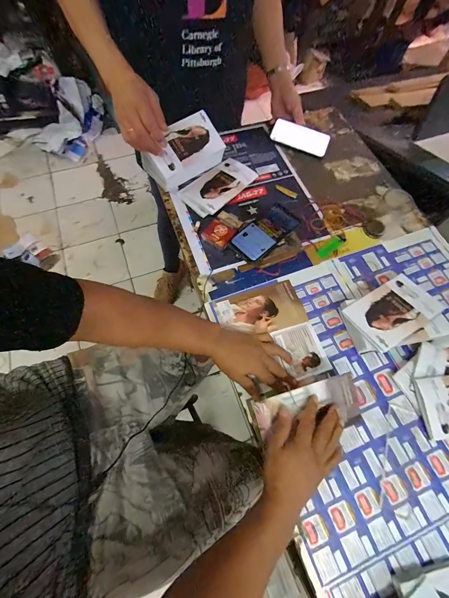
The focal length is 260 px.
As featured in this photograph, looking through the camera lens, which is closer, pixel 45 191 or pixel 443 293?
pixel 443 293

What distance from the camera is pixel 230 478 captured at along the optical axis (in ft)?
1.42

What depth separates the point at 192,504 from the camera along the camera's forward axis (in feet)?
1.29

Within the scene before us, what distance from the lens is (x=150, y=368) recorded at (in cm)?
48.8

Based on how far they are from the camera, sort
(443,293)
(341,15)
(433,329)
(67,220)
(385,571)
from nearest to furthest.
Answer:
(385,571)
(433,329)
(443,293)
(67,220)
(341,15)

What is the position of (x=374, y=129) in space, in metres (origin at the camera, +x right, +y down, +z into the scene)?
(0.498, -0.563, 0.880)

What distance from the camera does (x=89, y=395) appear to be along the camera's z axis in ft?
1.41

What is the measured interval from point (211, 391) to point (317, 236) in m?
0.82

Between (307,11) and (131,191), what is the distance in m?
1.62

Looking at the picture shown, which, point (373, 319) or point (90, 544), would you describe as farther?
point (373, 319)

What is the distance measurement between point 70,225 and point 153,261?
0.54 metres

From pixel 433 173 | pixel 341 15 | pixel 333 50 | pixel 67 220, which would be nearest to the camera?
pixel 433 173

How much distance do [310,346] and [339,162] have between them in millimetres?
537

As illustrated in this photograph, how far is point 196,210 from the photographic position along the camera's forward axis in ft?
2.09

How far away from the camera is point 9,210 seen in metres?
1.62

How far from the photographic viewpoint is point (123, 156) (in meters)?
1.76

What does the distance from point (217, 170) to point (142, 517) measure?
727 mm

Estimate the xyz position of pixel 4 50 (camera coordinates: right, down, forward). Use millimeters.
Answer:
(-1301, -1473, 1566)

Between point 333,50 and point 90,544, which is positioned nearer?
point 90,544

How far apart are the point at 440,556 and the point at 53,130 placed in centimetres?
243.3

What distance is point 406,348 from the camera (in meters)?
0.52

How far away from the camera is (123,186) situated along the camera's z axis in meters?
1.66

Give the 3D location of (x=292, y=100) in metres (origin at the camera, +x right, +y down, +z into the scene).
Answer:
(0.191, -0.559, 0.745)
